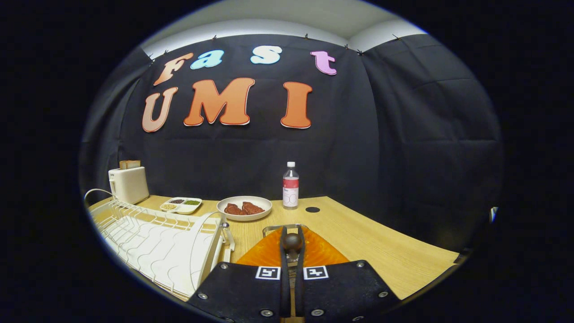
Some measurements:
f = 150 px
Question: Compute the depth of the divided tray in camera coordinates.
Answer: 15.9 inches

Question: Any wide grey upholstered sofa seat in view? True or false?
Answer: false

